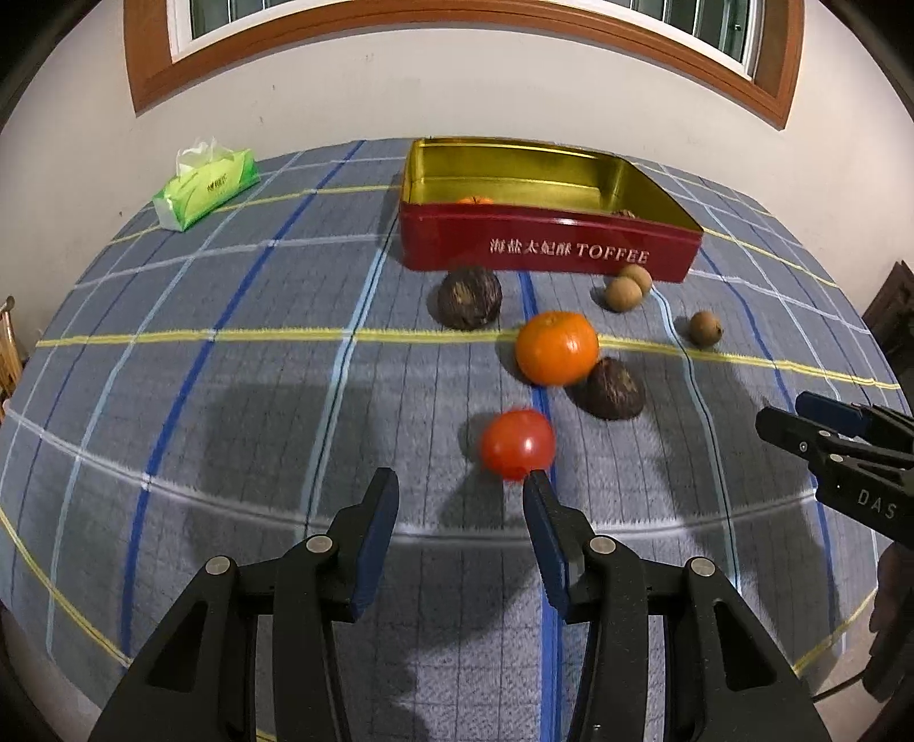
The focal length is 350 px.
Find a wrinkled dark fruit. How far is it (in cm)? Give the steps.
Pixel: (468, 292)
Endpoints: (437, 298), (501, 298)
Size in the image = 501 - 437 = 64 px
Real size ≈ 3.6 cm
Distance = focal length · real size / size in the image = 350 · 3.6 / 64 = 19.7 cm
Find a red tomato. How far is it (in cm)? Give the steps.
Pixel: (518, 442)
Endpoints: (482, 459), (552, 429)
Size in the image = √((552 - 482)² + (459 - 429)²) = 76 px
Real size ≈ 3.1 cm
Distance = focal length · real size / size in the image = 350 · 3.1 / 76 = 14.3 cm
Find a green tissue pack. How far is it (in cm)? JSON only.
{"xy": [214, 173], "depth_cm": 29.8}
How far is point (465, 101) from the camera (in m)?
0.50
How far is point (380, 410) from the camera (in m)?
0.17
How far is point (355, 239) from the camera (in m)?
0.26
